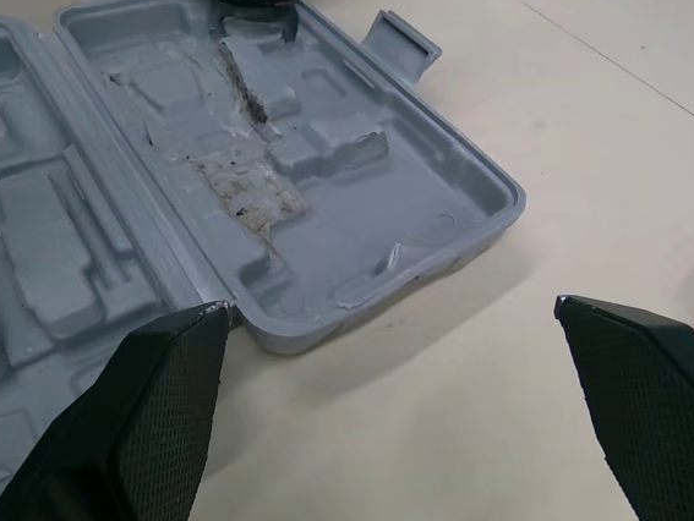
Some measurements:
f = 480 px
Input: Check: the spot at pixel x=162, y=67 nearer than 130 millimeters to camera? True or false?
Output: false
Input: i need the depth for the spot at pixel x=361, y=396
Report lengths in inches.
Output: Estimated at 6.0 inches.
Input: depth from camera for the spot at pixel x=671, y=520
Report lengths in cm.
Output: Looks like 6.8 centimeters.
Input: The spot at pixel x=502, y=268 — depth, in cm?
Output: The depth is 19.4 centimeters.
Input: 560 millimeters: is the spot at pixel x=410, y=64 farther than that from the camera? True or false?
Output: false
